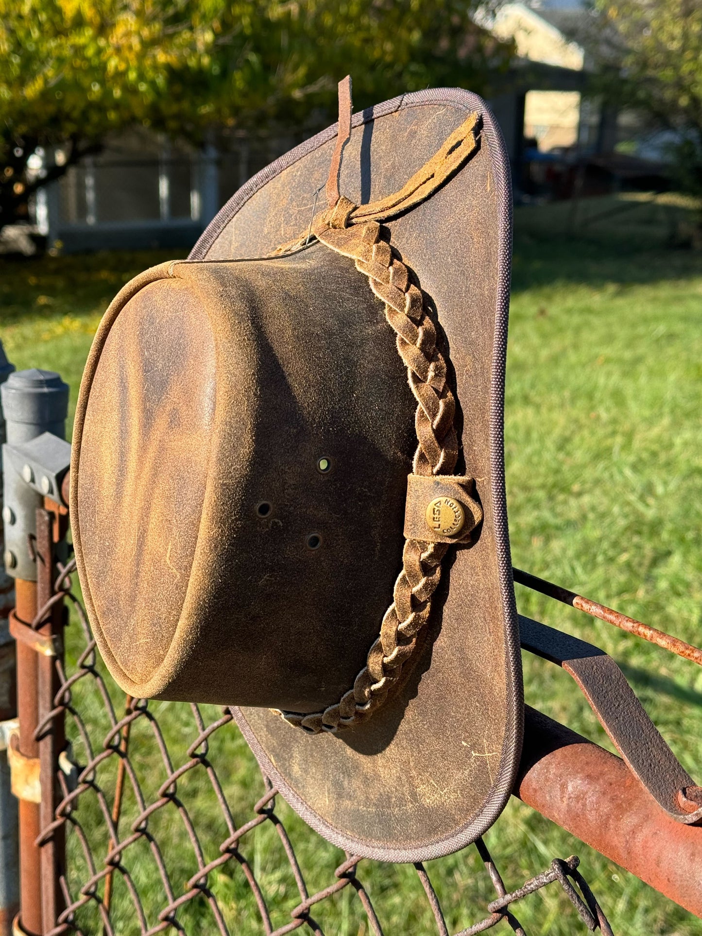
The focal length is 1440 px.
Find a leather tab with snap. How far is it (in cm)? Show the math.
Location: (441, 508)
Edges: (405, 506), (482, 510)
Size in pixels = √((482 - 405)² + (510 - 506)²) = 77 px
Actual size ≈ 3.4 cm
Distance = focal length · actual size / size in pixels = 1440 · 3.4 / 77 = 63.6 cm
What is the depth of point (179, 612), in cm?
65.5
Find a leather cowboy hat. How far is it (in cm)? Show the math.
Location: (324, 475)
Edges: (324, 835), (341, 88)
Size in pixels = √((341 - 324)² + (835 - 88)²) = 747 px
Actual size ≈ 34.3 cm
Distance = focal length · actual size / size in pixels = 1440 · 34.3 / 747 = 66.1 cm
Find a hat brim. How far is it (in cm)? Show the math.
Location: (472, 628)
Edges: (410, 94), (421, 859)
Size in pixels = √((421 - 410)² + (859 - 94)²) = 765 px
Actual size ≈ 35.4 cm
Distance = focal length · actual size / size in pixels = 1440 · 35.4 / 765 = 66.6 cm
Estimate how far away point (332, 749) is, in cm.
73.3
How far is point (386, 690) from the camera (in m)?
0.675
